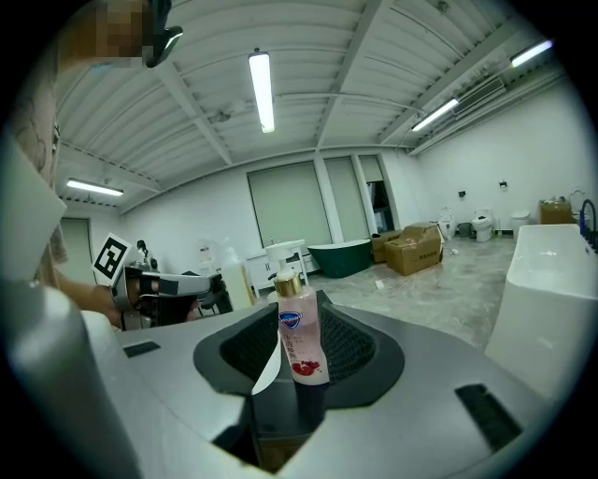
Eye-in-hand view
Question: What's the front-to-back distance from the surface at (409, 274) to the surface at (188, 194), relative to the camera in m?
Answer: About 0.96m.

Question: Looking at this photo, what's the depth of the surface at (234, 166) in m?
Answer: It's 2.89m away.

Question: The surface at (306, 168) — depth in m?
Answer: The camera is 3.19m from the surface at (306, 168).

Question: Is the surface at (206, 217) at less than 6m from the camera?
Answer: yes

